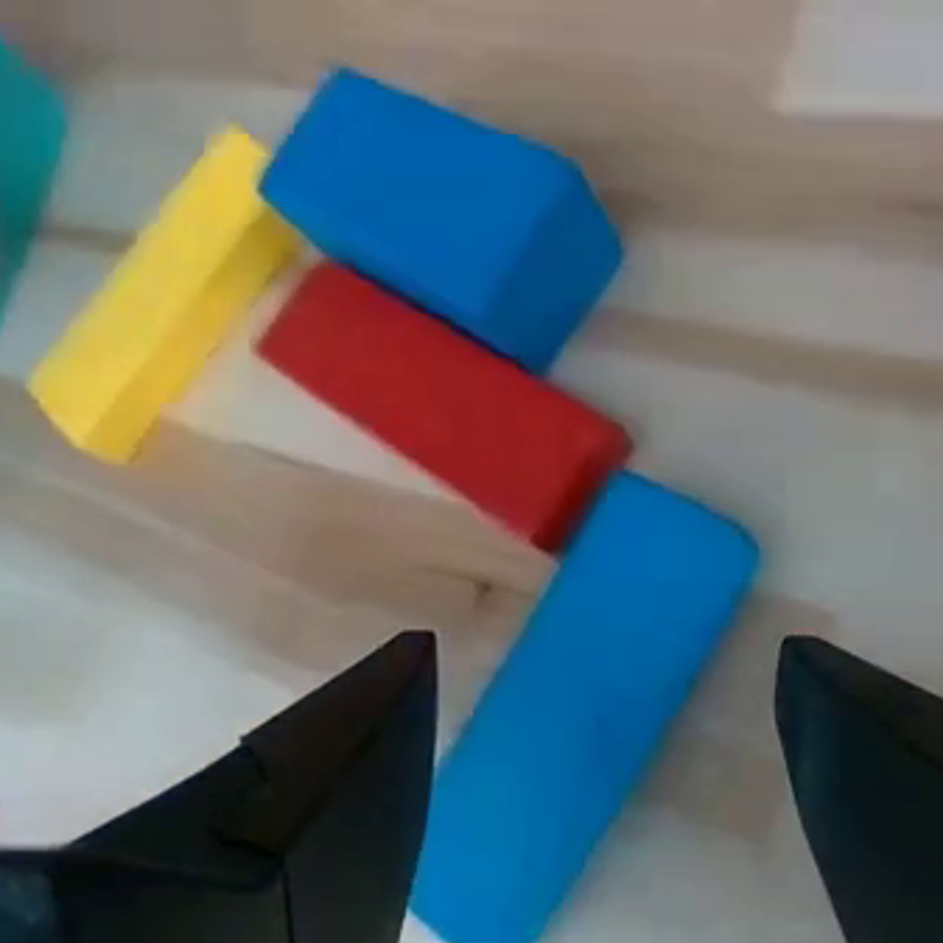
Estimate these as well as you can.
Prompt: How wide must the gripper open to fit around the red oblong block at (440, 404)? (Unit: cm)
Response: 2.4 centimeters

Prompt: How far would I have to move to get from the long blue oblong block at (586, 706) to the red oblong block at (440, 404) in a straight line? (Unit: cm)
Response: Around 5.8 centimeters, point to point.

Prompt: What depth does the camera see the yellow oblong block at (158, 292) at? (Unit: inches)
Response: The yellow oblong block at (158, 292) sits about 7.7 inches away.

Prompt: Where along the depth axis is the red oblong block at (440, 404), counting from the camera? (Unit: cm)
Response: Around 15.8 centimeters.

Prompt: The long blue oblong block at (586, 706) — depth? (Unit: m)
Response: The camera is 0.133 meters from the long blue oblong block at (586, 706).

